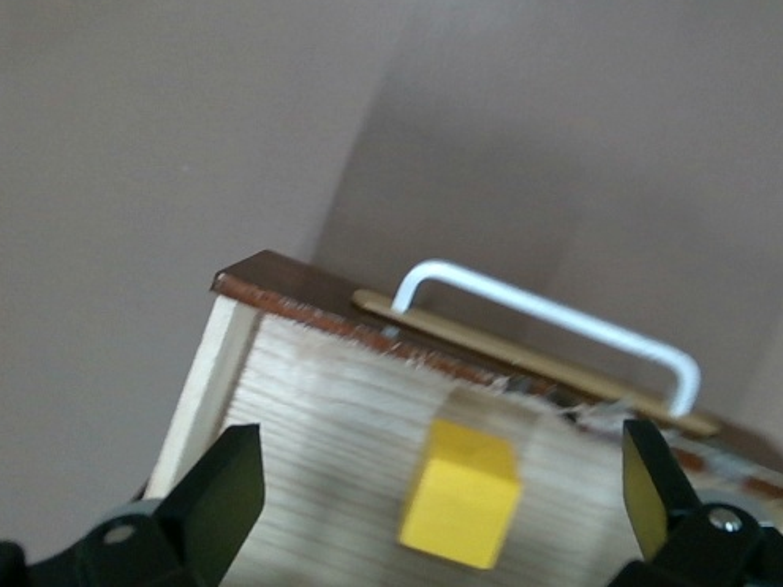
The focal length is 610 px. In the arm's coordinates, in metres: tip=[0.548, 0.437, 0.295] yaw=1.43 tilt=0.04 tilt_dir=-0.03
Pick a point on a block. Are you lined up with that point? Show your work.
Block: pixel (461, 494)
Spot straight below the gripper: (459, 278)
Gap right in the picture ≈ 0.001 m
Gap up in the picture ≈ -0.098 m
Picture right, in the arm's axes = (cos(yaw), sin(yaw)) = (cos(1.43), sin(1.43)) = (0.140, 0.990)
Picture up, in the arm's axes = (-sin(yaw), cos(yaw)) = (-0.990, 0.140)
Move = gap right × picture right + gap up × picture up = 0.001 × (0.140, 0.990) + (-0.098) × (-0.990, 0.140) = (0.097, -0.013) m
Goal = tip + move = (0.548, 0.437) + (0.097, -0.013) = (0.645, 0.424) m
Length of the move = √(0.097² + (-0.013)²) = 0.098 m
Lined up (within 0.02 m)? 0.098 ≥ 0.02, so no
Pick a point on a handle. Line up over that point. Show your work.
Handle: pixel (552, 314)
Spot straight below the gripper: (459, 278)
Gap right in the picture ≈ 0.048 m
Gap up in the picture ≈ -0.019 m
Picture right, in the arm's axes = (cos(yaw), sin(yaw)) = (cos(1.43), sin(1.43)) = (0.140, 0.990)
Picture up, in the arm's axes = (-sin(yaw), cos(yaw)) = (-0.990, 0.140)
Move = gap right × picture right + gap up × picture up = 0.048 × (0.140, 0.990) + (-0.019) × (-0.990, 0.140) = (0.026, 0.045) m
Goal = tip + move = (0.548, 0.437) + (0.026, 0.045) = (0.574, 0.482) m
Length of the move = √(0.026² + 0.045²) = 0.052 m
Lined up to begin with (within 0.02 m)? 0.052 ≥ 0.02, so no
